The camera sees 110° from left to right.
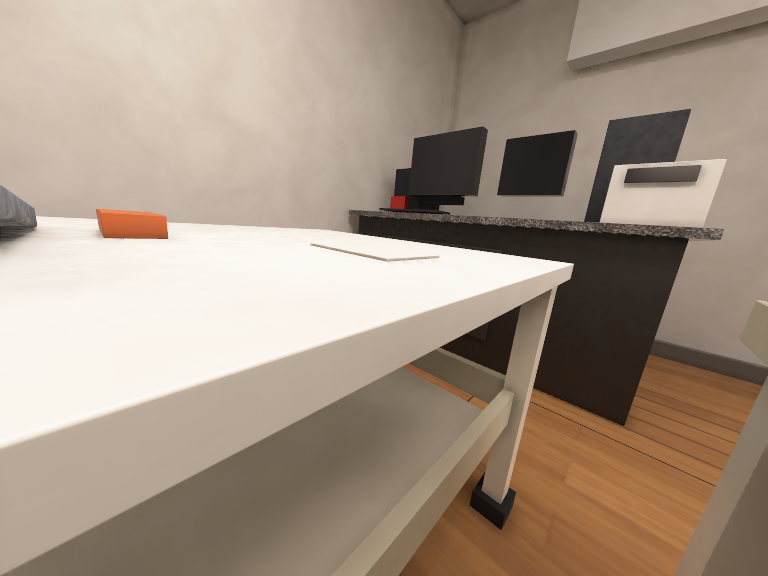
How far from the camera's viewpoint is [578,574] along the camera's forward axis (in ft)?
2.290

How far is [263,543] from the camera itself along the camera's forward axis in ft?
1.434

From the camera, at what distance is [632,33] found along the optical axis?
1948 millimetres

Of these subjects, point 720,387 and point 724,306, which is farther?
point 724,306

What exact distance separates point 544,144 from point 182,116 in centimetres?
201.7

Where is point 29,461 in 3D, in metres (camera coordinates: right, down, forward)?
(-0.093, 0.045, 0.070)

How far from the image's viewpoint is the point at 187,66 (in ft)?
4.590

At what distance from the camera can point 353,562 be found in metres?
0.342

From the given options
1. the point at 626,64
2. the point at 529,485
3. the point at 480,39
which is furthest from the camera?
the point at 480,39

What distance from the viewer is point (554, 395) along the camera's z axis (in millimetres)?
1460

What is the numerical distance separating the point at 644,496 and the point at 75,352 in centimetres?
148.4

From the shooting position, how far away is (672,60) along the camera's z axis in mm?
1978

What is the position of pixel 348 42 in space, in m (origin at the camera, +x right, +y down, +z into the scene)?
(-0.265, -1.834, 2.014)

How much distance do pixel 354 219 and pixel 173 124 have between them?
133.9cm

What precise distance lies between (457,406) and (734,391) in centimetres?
217.3

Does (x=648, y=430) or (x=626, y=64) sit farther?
(x=626, y=64)

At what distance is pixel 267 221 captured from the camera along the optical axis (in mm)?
1871

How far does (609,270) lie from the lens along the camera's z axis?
124.4 cm

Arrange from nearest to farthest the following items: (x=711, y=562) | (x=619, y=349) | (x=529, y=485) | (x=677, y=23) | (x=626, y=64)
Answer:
(x=711, y=562) < (x=529, y=485) < (x=619, y=349) < (x=677, y=23) < (x=626, y=64)

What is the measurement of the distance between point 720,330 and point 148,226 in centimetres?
326.4

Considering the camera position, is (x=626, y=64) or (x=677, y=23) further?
(x=626, y=64)

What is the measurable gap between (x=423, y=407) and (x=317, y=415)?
0.305 metres

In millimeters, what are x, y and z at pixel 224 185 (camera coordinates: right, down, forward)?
(-968, -622, 1636)
